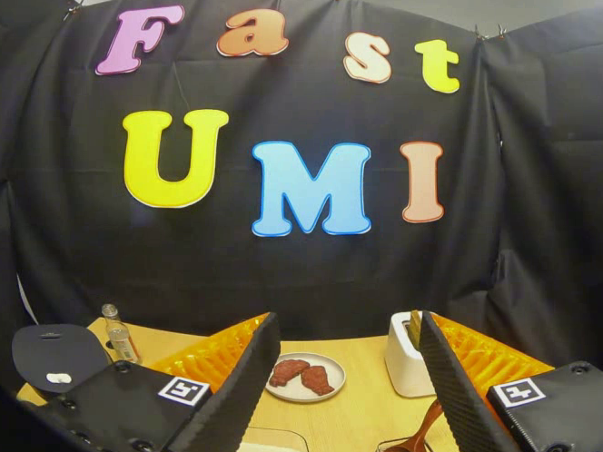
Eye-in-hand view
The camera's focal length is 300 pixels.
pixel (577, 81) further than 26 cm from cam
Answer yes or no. yes
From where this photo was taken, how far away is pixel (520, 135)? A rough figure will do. 82 cm
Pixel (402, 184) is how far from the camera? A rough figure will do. 91 cm
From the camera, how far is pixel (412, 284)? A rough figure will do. 97 cm
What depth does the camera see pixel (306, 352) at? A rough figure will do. 71 cm
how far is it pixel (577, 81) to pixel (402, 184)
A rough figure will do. 80 cm
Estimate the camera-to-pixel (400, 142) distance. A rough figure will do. 90 cm
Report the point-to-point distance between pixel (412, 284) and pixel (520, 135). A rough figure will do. 77 cm
